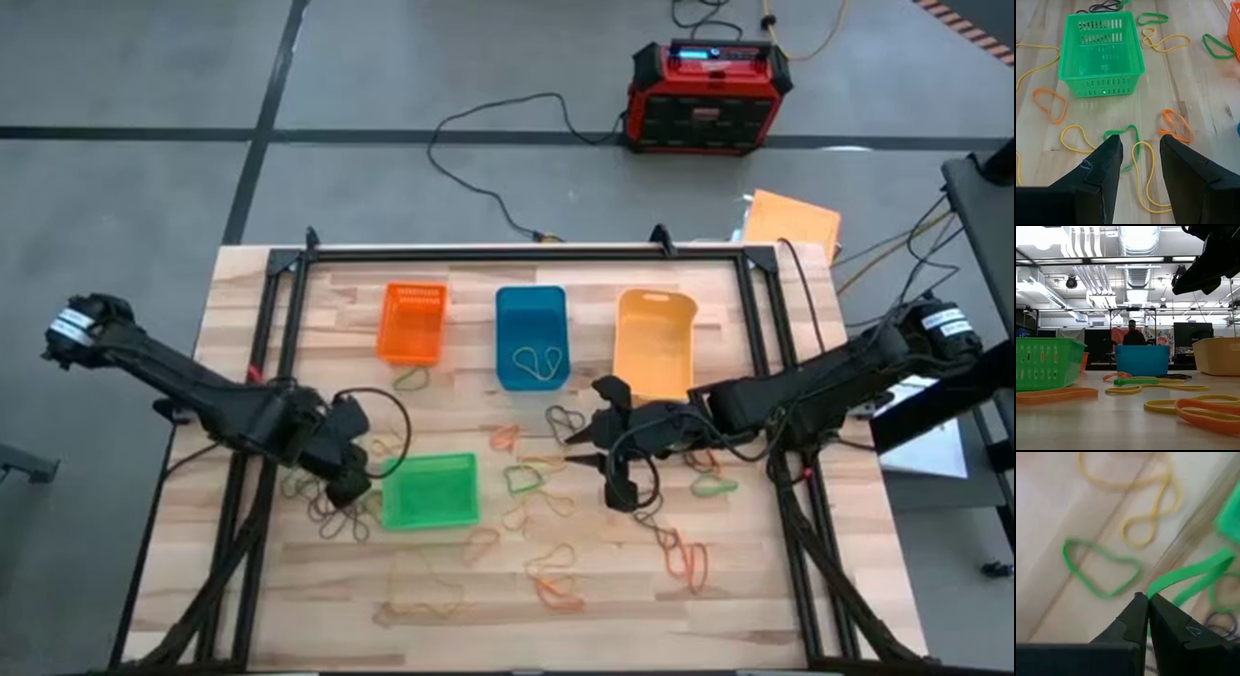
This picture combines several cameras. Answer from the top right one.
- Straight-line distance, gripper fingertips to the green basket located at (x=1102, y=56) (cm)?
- 28.2 centimeters.
